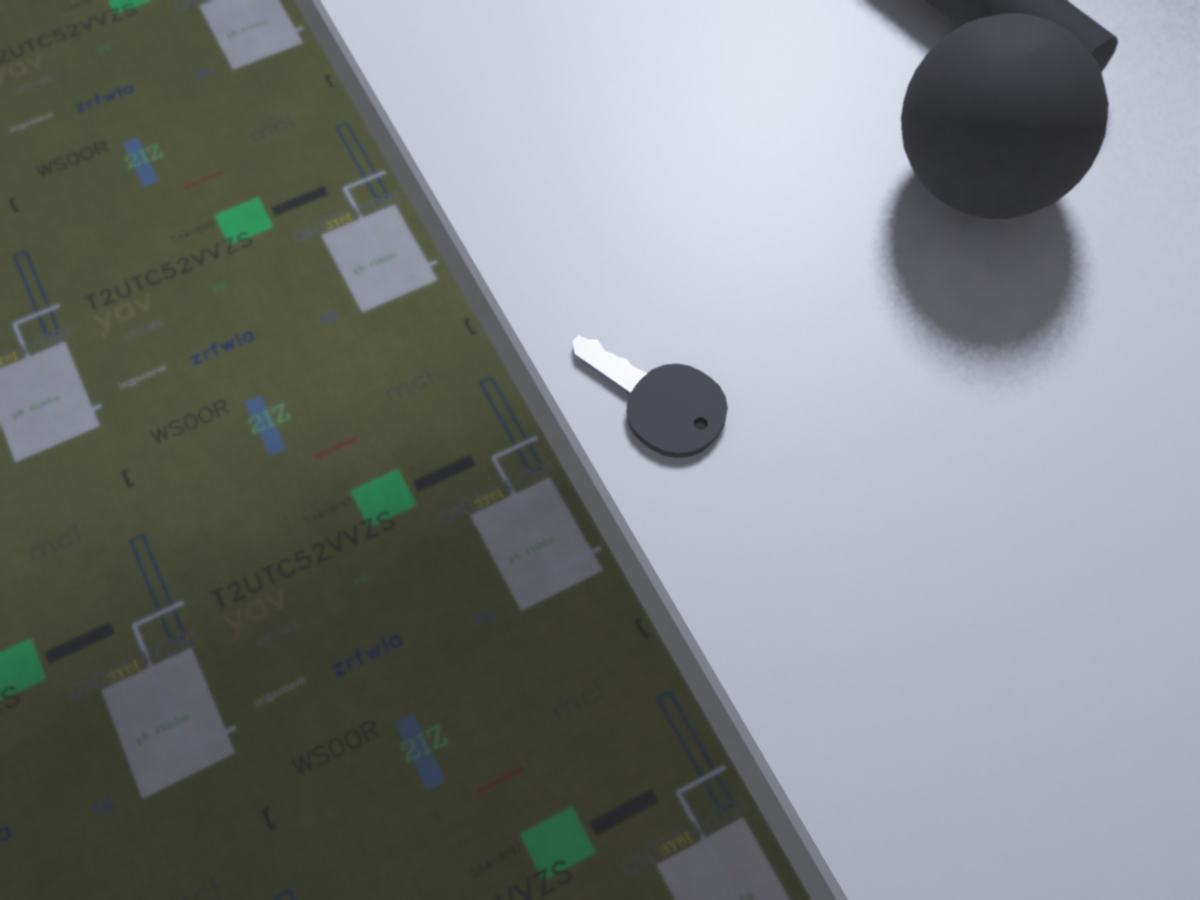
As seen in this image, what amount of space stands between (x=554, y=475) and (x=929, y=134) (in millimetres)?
959

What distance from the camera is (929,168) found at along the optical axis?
380 mm

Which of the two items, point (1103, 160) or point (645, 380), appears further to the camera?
point (1103, 160)

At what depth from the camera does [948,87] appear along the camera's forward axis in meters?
0.367

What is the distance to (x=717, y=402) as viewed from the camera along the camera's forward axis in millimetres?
374

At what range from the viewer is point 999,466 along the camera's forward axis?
0.369 meters

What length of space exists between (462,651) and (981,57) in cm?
94.9

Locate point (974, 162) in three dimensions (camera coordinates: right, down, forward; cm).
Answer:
(10.2, -7.8, 36.8)

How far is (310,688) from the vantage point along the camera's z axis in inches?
48.11

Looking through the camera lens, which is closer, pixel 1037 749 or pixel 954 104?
pixel 1037 749

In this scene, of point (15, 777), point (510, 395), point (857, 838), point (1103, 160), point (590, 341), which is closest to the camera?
point (857, 838)

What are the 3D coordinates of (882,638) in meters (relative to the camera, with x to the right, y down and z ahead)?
(0.072, 0.048, 0.347)

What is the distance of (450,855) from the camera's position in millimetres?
1157

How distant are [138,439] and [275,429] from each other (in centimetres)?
13.4

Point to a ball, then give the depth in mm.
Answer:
[1004, 116], 360 mm

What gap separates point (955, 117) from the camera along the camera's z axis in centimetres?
36.6

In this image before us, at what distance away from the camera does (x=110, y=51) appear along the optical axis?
155.4 cm

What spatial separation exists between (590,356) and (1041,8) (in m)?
0.176
